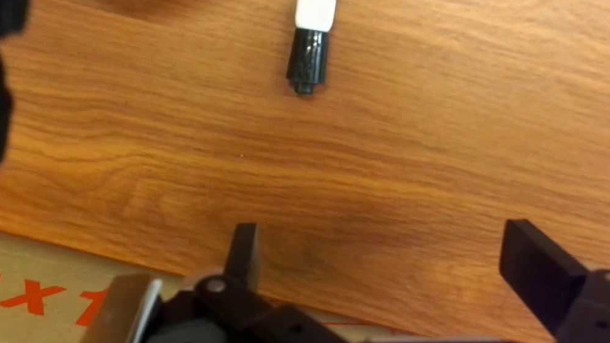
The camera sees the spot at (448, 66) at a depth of 22.9 cm.
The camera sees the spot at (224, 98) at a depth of 23.6 cm.
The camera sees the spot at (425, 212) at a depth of 24.8 cm.
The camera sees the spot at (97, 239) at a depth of 25.7 cm.
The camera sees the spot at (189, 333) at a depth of 11.0 cm.
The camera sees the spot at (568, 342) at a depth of 8.5 cm.
